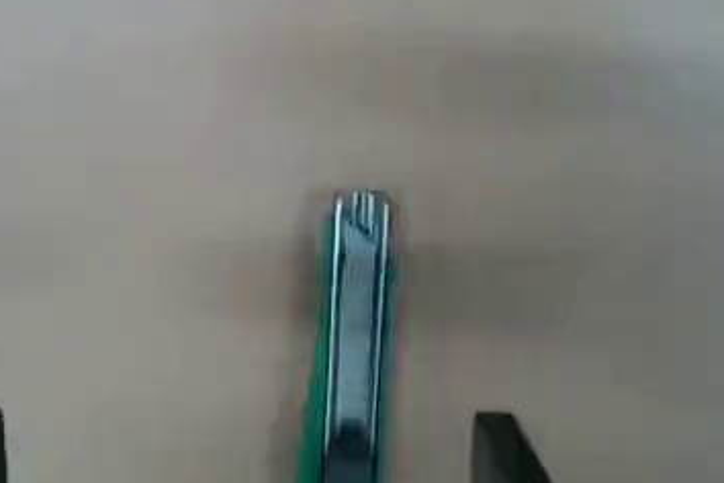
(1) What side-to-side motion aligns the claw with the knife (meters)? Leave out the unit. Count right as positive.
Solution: 0.029
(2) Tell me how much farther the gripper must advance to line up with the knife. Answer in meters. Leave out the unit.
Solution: 0.163
